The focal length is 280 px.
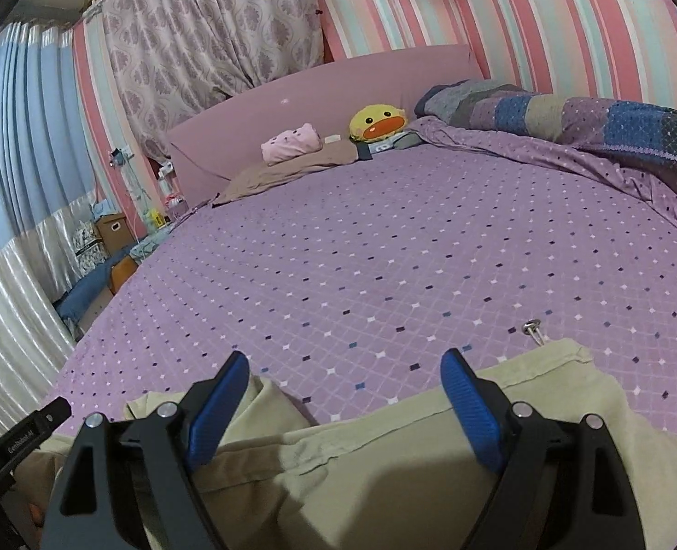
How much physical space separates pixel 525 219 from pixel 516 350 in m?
0.284

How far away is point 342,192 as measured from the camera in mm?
777

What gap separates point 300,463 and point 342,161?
1197 millimetres

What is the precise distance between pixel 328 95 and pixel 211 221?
3.160ft

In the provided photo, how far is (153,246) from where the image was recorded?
1487 mm

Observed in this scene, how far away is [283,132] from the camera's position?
4.607 ft

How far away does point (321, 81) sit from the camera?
4.368ft

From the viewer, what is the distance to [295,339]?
0.322m

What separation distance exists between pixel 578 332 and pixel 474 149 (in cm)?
82.5

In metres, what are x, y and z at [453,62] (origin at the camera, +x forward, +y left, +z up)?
(1.276, -0.695, 1.305)

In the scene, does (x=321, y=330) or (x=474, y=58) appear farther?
(x=474, y=58)

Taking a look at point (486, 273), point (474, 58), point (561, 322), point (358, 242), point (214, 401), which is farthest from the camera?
point (474, 58)

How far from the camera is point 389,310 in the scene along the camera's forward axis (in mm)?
317

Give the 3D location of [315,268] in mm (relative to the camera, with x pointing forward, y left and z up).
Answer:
(450, 37, 11)

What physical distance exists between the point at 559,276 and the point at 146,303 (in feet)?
2.549

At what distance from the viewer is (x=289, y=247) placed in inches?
21.90

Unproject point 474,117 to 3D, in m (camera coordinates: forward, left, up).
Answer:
(0.907, -0.535, 0.626)

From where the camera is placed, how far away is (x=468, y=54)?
1251mm

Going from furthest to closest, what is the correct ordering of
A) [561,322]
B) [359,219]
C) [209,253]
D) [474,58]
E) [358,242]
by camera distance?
[474,58]
[209,253]
[359,219]
[358,242]
[561,322]

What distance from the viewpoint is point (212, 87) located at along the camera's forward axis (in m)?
1.315

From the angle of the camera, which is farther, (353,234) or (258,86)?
(258,86)

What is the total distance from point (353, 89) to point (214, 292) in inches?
55.14

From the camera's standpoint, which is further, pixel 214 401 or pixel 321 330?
pixel 321 330
